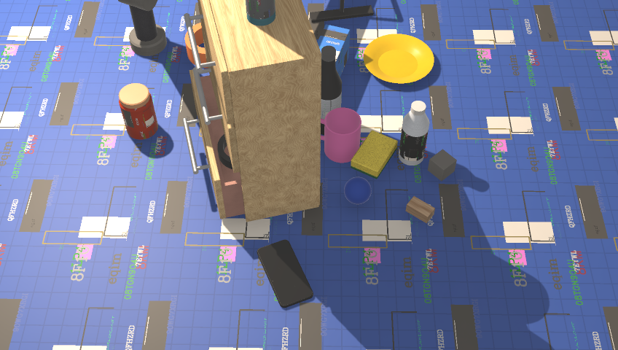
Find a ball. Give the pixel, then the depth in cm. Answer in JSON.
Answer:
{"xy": [357, 190], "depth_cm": 165.3}

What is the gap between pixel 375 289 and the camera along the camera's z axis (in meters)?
1.571

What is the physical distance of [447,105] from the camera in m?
1.866

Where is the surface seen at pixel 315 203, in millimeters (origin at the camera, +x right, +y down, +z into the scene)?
(13, 58, 1677)

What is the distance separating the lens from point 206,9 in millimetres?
1436

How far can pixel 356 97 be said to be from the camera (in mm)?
1883

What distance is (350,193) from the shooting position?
1658 millimetres

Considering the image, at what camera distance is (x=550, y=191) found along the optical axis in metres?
1.714

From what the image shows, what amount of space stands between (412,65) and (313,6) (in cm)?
32.4

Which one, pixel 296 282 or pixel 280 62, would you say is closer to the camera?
pixel 280 62

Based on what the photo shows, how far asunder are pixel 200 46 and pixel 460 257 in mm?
838

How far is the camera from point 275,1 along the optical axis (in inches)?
56.38

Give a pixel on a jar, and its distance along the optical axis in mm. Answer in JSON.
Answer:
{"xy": [138, 111], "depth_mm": 1727}

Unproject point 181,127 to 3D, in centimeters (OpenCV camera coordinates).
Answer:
(-29.0, -10.7, 182.8)

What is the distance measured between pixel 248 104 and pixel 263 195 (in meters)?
0.272

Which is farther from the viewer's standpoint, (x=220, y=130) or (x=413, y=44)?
(x=413, y=44)

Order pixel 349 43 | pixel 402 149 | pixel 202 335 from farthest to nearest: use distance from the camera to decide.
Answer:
pixel 349 43, pixel 402 149, pixel 202 335

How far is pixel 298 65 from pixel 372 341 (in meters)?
0.534

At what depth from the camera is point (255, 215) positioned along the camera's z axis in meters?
1.659
